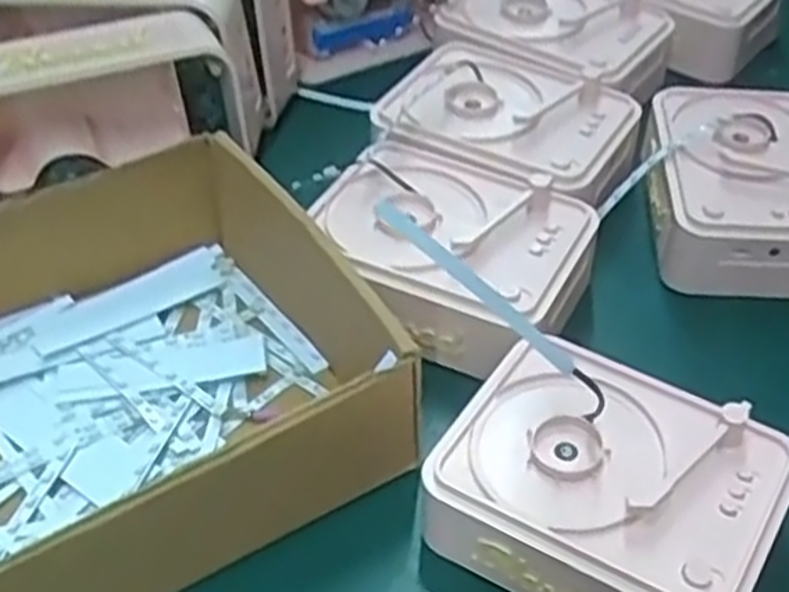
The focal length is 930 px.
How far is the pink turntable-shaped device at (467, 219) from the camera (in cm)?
44.4
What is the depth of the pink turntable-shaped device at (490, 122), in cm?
51.3
